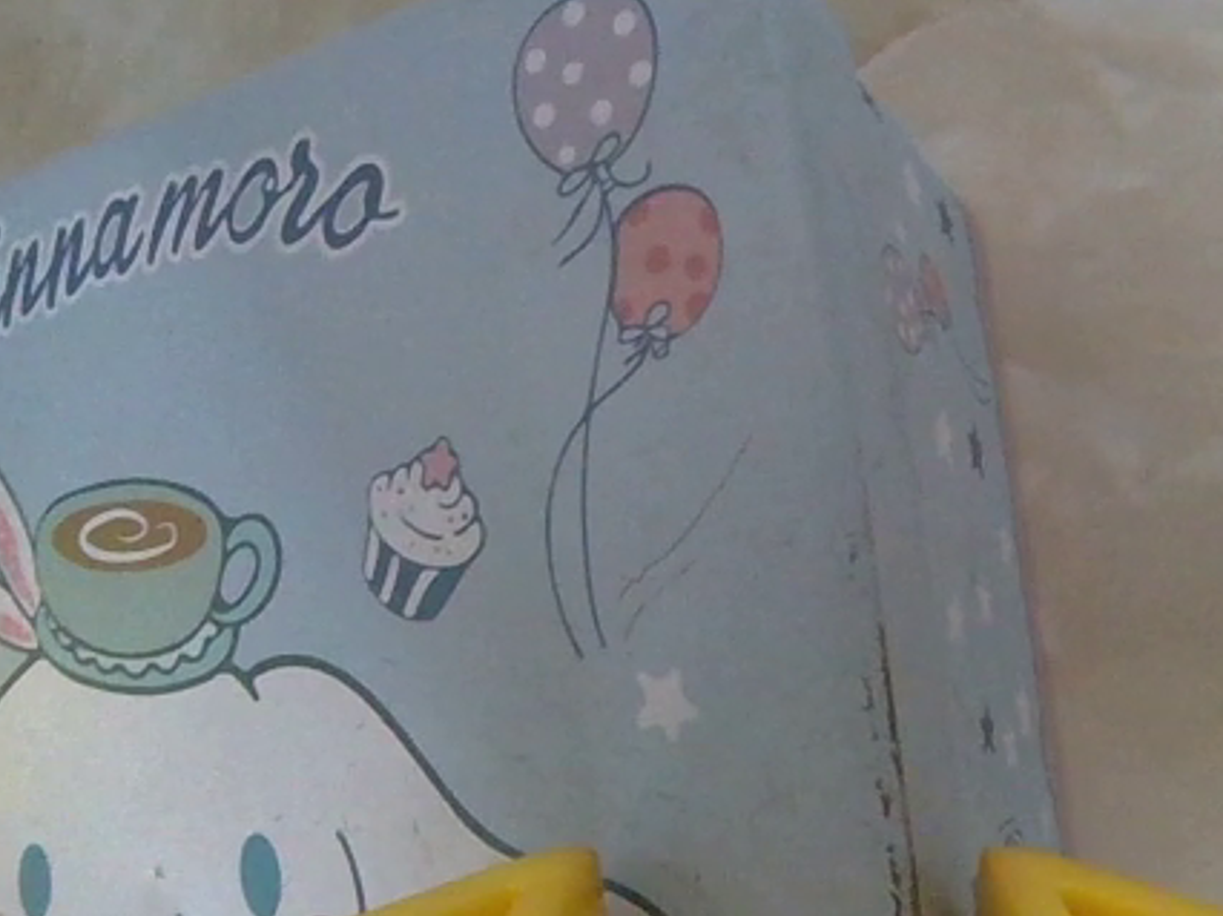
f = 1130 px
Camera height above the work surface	16 centimeters
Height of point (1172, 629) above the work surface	0 centimeters
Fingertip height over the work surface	7 centimeters
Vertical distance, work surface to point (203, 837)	8 centimeters
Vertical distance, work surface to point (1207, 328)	0 centimeters
